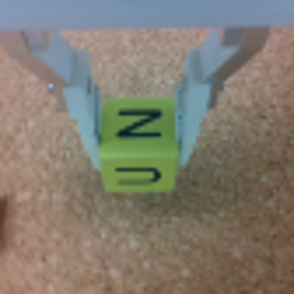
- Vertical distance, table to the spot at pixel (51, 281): 0.0 cm
